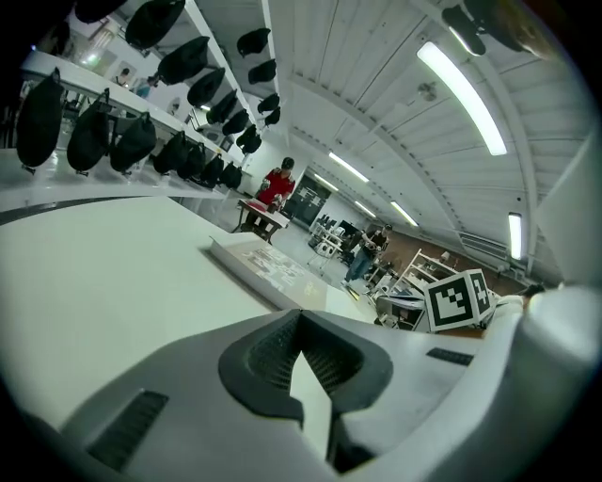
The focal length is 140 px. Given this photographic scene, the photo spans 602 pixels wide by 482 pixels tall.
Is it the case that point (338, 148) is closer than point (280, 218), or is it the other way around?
point (280, 218)

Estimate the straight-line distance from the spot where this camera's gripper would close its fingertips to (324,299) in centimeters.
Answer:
20.8

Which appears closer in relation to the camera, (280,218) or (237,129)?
(237,129)

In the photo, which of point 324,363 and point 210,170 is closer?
point 324,363

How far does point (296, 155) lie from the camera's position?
4274mm

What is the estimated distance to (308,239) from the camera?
5.01 metres

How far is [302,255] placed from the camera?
3.35 meters

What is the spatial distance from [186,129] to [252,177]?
4262 mm

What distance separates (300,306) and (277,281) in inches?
2.45

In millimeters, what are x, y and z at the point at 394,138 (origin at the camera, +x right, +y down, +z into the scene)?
(1632, -1739, 1860)

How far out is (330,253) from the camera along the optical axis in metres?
4.42

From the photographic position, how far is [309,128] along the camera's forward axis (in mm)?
3094

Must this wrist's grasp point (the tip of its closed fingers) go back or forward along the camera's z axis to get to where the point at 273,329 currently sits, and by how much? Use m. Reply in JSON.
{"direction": "back", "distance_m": 0.036}

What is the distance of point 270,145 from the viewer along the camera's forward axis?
4145 mm

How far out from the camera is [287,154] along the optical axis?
13.966 feet

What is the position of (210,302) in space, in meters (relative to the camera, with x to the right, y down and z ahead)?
(-0.128, 0.090, 0.173)

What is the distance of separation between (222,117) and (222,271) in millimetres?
1012

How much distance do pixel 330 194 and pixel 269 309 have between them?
4.96 metres

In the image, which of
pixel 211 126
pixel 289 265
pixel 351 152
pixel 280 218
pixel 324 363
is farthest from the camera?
pixel 351 152

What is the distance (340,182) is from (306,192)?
1222mm

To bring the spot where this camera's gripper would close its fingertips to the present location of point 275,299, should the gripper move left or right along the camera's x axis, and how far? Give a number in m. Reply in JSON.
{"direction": "left", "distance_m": 0.053}

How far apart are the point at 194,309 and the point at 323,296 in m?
0.25

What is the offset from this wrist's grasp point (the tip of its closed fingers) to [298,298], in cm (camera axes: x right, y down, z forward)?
(-1.0, 5.5, 13.6)

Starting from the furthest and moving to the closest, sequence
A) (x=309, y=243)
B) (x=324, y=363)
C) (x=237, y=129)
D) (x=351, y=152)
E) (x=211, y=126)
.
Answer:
(x=309, y=243), (x=351, y=152), (x=211, y=126), (x=237, y=129), (x=324, y=363)

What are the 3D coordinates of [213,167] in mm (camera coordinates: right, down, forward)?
(-672, -563, 926)

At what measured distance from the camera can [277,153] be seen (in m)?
4.24

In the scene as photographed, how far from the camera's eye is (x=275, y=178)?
6.965 ft
